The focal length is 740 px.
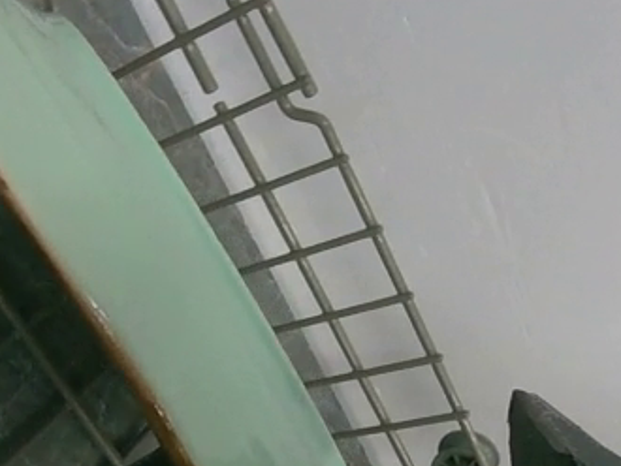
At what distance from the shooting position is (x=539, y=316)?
1.179ft

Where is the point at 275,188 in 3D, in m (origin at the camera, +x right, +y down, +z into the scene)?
(-0.016, -0.021, 0.365)

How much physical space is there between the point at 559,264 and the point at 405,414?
131 millimetres

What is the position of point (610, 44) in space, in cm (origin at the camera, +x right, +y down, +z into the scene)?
(12.3, -7.8, 29.9)

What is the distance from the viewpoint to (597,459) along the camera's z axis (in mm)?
101

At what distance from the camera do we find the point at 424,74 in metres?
0.334

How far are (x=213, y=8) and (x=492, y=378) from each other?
0.232 metres

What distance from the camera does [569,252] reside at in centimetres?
34.0

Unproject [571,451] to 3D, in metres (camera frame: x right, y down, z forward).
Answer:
(0.039, 0.032, 0.103)

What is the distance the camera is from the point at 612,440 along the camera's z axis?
0.372 meters

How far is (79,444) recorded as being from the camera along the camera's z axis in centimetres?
25.7

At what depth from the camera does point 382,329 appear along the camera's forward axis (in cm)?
39.8

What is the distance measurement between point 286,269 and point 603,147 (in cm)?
16.8

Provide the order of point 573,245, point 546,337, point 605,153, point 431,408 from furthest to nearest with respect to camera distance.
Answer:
point 431,408 → point 546,337 → point 573,245 → point 605,153

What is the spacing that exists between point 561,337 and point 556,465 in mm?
272

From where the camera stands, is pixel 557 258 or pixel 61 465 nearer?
pixel 61 465

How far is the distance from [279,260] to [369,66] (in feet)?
0.327

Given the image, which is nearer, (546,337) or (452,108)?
(452,108)

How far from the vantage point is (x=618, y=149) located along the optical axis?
314mm

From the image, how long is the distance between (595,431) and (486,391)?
0.062 meters

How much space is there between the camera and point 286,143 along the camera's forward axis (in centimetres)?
37.3

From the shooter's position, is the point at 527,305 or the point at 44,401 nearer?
the point at 44,401

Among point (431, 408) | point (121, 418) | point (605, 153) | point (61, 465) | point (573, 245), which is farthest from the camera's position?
point (431, 408)
